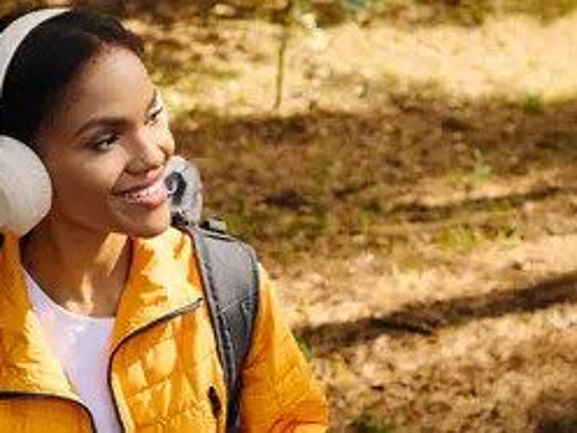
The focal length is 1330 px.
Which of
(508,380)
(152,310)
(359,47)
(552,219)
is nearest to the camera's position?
(152,310)

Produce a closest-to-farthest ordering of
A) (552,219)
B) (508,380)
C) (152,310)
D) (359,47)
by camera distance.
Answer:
(152,310) < (508,380) < (552,219) < (359,47)

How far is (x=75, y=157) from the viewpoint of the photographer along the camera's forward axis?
7.15 ft

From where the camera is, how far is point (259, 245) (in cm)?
643

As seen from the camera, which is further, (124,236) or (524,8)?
(524,8)

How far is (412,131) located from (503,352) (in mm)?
2881

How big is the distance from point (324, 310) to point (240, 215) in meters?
1.17

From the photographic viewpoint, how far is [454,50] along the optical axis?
374 inches

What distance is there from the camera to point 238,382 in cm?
260

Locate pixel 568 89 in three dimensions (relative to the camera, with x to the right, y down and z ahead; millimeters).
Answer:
(1837, -831, 8746)

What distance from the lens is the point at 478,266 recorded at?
6.13 metres

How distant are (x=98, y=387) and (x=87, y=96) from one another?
57 centimetres

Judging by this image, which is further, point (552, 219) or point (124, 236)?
point (552, 219)

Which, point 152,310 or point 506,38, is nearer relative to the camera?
point 152,310

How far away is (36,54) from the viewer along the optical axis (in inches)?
83.7

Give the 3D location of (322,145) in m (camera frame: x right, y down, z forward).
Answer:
(0.20, -0.42, 7.83)

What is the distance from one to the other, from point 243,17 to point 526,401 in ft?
18.1

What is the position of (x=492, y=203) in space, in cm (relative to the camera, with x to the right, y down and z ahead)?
(105, -7, 687)

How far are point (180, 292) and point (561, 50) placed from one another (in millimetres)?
7494

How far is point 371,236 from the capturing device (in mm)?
6512

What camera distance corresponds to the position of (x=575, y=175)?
728cm

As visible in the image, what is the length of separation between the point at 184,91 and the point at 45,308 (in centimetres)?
629

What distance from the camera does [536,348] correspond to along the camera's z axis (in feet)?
17.5
